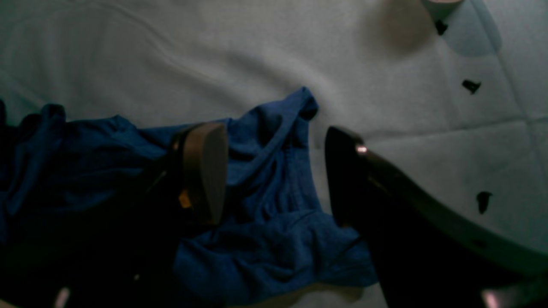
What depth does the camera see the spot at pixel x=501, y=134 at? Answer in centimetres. 21.9 cm
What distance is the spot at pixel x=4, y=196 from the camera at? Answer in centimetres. 21.7 cm
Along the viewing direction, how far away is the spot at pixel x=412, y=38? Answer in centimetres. 25.2 cm
